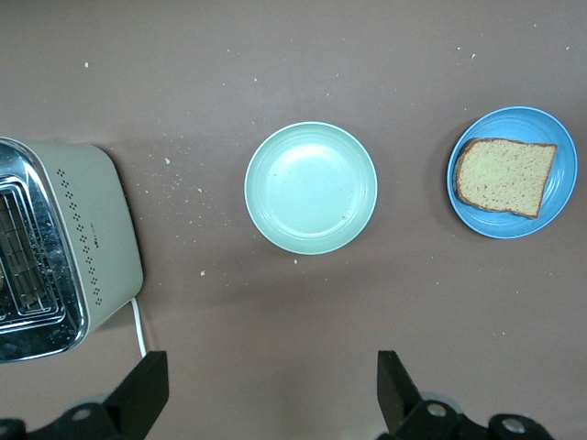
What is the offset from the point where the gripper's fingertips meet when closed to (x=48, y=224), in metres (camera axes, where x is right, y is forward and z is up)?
(-0.253, 0.209, 0.062)

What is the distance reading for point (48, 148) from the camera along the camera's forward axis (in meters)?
0.401

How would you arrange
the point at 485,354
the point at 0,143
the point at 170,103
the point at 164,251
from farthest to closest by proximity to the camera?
the point at 485,354 > the point at 164,251 > the point at 170,103 > the point at 0,143

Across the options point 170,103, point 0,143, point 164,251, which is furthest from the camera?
point 164,251

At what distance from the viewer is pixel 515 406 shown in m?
0.623

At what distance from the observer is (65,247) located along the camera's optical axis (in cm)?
38.3

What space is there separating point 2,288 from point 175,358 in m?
0.290

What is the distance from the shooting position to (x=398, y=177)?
552 millimetres

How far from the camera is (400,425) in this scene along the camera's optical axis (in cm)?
9.9

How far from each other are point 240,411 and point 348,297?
278 mm

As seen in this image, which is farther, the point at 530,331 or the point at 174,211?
the point at 530,331

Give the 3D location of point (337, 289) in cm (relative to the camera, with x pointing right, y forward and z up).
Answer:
(6.6, 58.1, -10.7)

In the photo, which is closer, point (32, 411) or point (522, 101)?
point (522, 101)

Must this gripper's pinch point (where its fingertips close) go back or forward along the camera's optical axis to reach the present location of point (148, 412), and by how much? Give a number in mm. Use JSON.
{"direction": "back", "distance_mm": 34}

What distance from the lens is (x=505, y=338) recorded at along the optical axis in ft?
1.968

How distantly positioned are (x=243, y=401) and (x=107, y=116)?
513 mm

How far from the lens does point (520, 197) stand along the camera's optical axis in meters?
0.534

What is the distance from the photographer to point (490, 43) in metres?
0.520

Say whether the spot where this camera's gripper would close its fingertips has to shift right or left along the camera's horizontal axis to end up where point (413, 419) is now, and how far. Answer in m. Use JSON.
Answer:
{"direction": "right", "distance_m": 0.044}

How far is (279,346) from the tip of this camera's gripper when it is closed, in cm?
45.7

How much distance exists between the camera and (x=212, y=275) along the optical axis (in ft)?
1.884

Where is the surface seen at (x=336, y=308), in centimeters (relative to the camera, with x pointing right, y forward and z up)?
(6.6, 58.7, -14.0)

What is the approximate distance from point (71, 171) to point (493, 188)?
575 millimetres

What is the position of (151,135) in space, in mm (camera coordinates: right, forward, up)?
(-219, 535, 134)

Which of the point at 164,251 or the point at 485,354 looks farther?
the point at 485,354

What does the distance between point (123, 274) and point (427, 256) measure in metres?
0.460

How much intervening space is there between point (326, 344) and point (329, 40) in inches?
18.79
